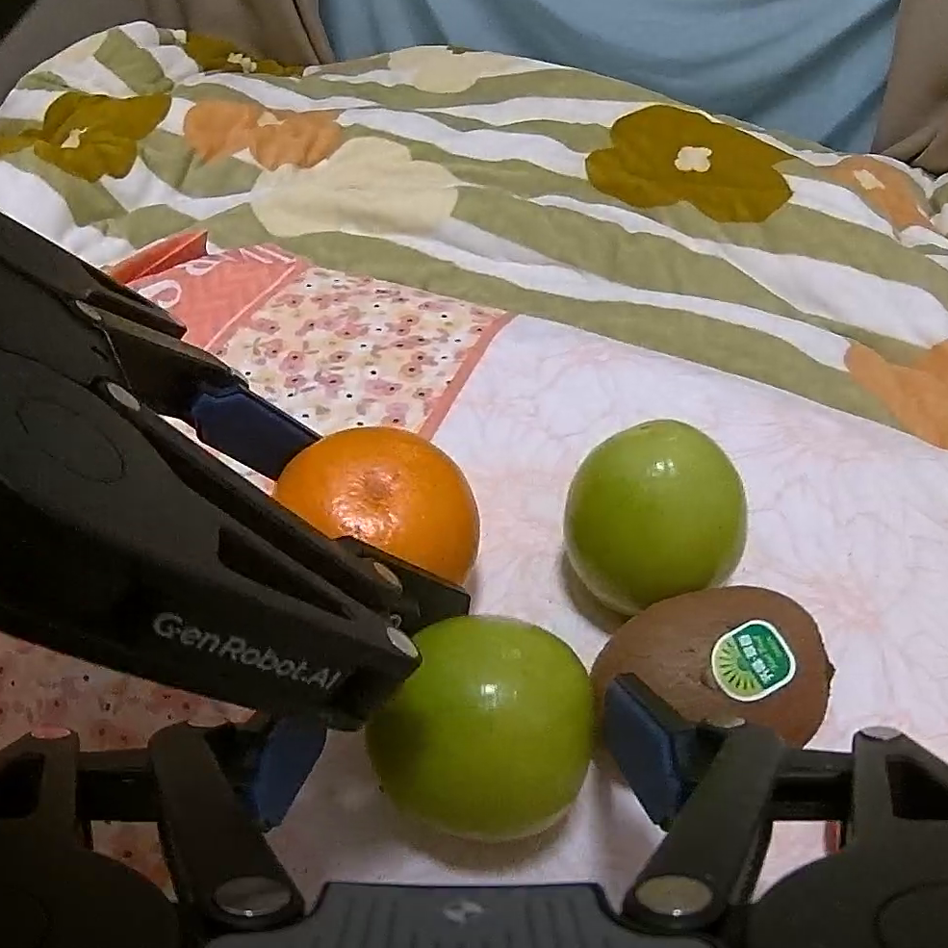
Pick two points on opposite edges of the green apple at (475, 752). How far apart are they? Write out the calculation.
Actual size ≈ 4.2 cm
Edges: (437, 827), (539, 628)
Size in the image = √((539 - 437)² + (827 - 628)²) = 224 px
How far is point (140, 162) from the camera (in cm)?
78.5
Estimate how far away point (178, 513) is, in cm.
9.2
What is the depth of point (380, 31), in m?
1.248
